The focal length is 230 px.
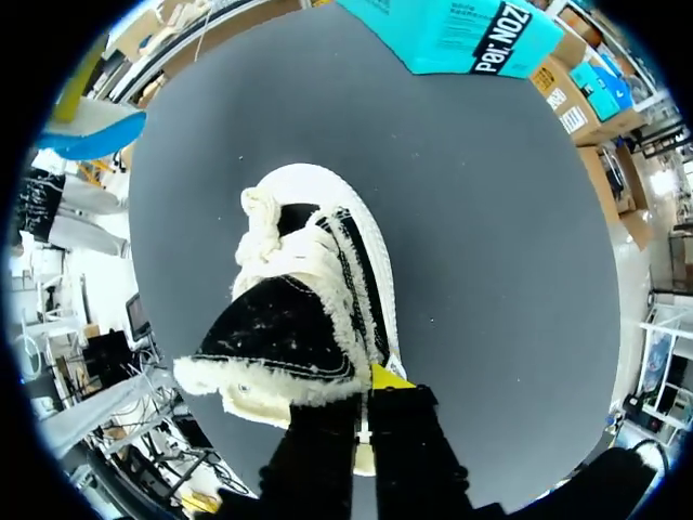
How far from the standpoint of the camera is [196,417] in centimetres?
20.7

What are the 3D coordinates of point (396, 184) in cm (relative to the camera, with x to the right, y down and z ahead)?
(3.3, -8.4, 19.6)

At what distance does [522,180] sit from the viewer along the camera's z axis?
0.632ft

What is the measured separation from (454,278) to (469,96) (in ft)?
0.755

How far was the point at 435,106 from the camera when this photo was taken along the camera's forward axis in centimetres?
19.3

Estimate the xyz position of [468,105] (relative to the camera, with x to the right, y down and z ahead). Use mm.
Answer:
(128, -204, 193)

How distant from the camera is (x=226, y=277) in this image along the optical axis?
7.89 inches

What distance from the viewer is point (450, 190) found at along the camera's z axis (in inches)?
7.66

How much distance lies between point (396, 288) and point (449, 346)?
7.6cm

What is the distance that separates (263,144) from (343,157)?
0.092 metres

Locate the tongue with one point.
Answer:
[287,337]

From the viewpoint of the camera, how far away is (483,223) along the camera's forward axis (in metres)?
0.194

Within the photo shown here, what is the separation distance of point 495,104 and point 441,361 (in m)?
0.318

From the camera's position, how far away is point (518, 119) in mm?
191

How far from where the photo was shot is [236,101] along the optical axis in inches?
7.80
